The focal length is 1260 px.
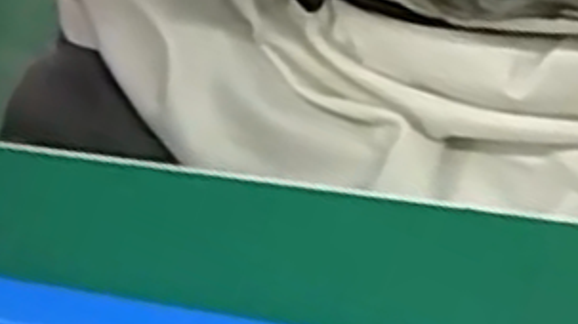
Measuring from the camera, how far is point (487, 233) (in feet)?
0.95

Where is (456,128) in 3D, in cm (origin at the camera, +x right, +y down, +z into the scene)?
(5.1, -1.0, 39.0)

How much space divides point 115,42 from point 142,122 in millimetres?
28

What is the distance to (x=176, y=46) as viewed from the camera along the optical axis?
15.90 inches

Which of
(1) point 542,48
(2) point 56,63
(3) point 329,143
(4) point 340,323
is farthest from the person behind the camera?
(2) point 56,63

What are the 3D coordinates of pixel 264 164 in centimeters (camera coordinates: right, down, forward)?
(-0.8, 0.1, 40.5)

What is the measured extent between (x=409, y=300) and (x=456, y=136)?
0.402 feet

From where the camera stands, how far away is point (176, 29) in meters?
0.40

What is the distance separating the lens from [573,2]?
33.9 centimetres

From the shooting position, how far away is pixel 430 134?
39.5 centimetres

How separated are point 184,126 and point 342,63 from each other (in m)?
0.06

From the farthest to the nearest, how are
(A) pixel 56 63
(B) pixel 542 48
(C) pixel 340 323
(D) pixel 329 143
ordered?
(A) pixel 56 63, (D) pixel 329 143, (B) pixel 542 48, (C) pixel 340 323

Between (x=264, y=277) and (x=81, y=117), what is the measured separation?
173 millimetres

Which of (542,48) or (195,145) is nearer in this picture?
(542,48)

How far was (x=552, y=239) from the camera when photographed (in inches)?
11.39

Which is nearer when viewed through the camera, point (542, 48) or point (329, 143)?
point (542, 48)

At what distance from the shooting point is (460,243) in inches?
11.31

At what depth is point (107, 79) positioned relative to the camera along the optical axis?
1.402 ft

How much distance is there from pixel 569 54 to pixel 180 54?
12.1 cm

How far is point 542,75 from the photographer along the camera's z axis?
369mm

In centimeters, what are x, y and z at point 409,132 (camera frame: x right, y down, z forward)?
(3.7, -0.9, 38.7)

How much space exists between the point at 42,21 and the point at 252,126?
0.74 metres
